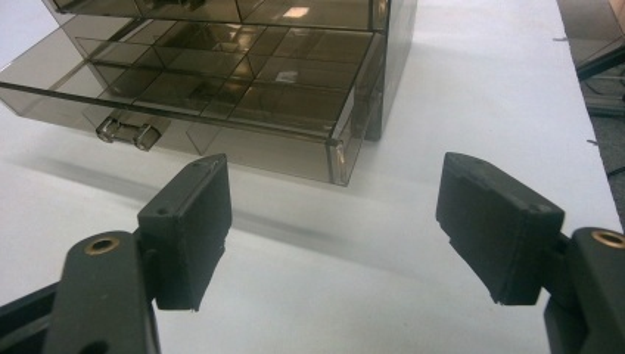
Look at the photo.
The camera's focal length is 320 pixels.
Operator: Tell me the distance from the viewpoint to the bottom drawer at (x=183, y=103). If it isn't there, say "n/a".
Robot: In camera coordinates, the bottom drawer at (x=183, y=103) has a depth of 9.7 in.
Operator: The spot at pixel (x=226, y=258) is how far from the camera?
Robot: As far as I can tell, the spot at pixel (x=226, y=258) is 6.5 in from the camera.
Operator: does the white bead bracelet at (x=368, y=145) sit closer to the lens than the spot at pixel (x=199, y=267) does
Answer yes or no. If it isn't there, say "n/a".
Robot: n/a
